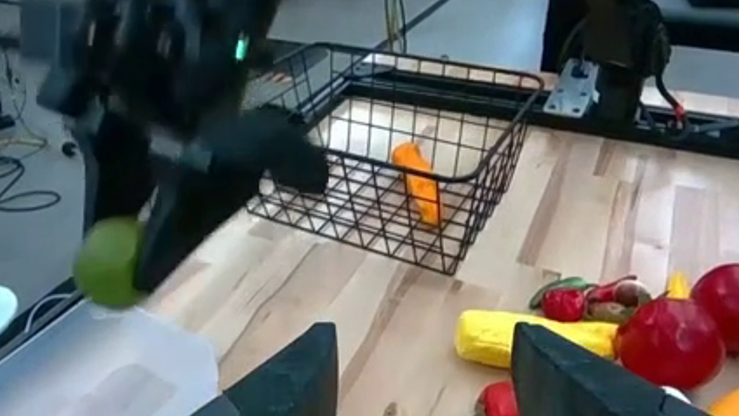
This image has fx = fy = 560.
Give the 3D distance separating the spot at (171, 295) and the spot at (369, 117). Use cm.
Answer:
It's about 37.6 cm.
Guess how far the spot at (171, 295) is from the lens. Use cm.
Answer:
It's about 50.8 cm away.
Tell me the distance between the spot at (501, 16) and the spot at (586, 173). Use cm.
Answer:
I'd say 328.7 cm.
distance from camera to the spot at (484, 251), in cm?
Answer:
Approximately 53.8 cm.
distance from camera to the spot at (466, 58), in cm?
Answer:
Roughly 311.3 cm from the viewpoint.
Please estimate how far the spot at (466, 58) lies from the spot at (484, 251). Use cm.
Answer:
Close to 274.3 cm.
